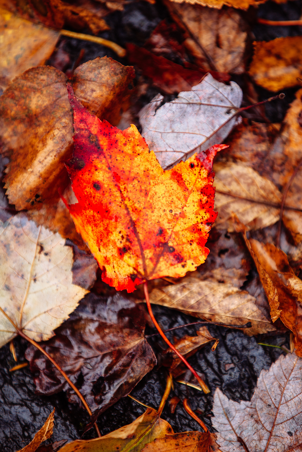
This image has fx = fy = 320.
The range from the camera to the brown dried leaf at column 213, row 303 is 11cm.
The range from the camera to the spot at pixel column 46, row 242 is 11cm.
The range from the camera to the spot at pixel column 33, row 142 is 11cm.
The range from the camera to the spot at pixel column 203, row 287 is 11cm.
